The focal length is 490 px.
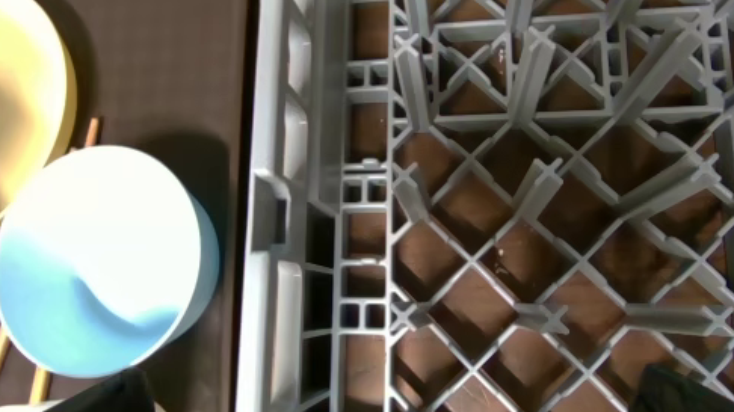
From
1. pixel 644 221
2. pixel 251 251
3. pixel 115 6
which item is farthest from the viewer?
pixel 115 6

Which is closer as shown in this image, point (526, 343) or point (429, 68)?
point (526, 343)

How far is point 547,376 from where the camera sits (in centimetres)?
24.5

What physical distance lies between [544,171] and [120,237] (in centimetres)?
24.7

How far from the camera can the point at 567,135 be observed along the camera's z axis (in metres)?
0.262

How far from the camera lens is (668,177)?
0.186m

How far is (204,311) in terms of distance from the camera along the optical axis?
0.285 m

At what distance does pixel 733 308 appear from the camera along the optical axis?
223mm

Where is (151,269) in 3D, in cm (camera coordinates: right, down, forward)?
(-12.8, 3.8, 29.4)

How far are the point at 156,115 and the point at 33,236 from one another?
100mm

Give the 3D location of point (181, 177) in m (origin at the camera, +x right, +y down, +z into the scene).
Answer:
(-0.113, -0.017, 0.304)

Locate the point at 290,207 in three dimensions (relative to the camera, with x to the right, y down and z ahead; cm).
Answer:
(-3.2, 0.1, 20.9)

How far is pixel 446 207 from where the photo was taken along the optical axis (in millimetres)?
270

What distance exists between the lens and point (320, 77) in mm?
249

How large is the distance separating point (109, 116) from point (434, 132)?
0.211m

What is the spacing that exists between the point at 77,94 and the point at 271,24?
19.8cm

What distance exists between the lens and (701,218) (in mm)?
242

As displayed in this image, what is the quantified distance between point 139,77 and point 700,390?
1.115ft

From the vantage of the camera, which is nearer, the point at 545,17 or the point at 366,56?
the point at 545,17

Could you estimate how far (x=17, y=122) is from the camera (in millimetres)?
332

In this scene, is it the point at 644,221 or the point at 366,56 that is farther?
the point at 366,56

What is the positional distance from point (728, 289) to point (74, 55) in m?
0.414

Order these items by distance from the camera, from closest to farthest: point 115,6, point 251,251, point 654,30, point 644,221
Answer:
point 251,251 → point 644,221 → point 654,30 → point 115,6
